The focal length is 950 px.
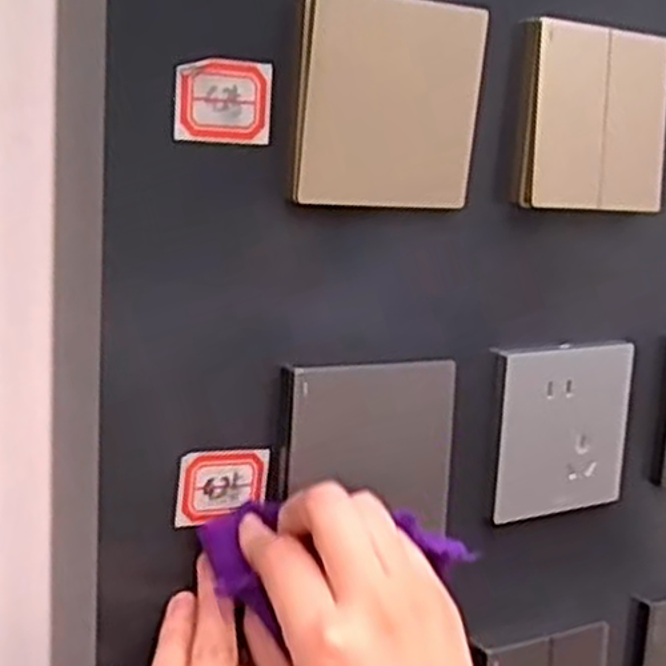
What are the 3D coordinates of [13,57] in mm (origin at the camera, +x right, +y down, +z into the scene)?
(-133, -115, 387)

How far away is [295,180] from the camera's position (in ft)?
1.24

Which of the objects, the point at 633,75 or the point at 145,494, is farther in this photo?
the point at 633,75

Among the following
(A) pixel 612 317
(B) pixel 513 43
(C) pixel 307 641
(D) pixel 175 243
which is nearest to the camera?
(C) pixel 307 641

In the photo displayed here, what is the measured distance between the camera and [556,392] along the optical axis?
475 millimetres

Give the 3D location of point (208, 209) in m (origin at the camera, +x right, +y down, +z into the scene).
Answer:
(-0.049, -0.049, 0.372)

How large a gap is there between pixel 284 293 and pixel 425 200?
73 mm

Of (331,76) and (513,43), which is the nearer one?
(331,76)

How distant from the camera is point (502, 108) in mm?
446

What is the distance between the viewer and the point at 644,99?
460mm

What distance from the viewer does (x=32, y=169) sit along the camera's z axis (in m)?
0.40

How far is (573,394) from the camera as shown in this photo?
1.574 feet

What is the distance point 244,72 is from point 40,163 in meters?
0.10

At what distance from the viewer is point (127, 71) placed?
343 mm

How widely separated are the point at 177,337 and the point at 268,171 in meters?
0.08

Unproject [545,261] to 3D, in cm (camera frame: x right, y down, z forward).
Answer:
(10.4, -3.5, 46.5)

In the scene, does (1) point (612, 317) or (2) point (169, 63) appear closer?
(2) point (169, 63)

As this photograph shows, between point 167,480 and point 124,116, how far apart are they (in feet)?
0.48

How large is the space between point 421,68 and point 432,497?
7.65 inches

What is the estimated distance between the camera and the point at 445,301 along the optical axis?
434 mm

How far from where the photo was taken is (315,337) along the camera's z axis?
40.7cm

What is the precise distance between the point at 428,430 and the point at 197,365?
0.393 ft

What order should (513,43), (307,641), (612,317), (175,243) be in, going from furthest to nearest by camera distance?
(612,317)
(513,43)
(175,243)
(307,641)
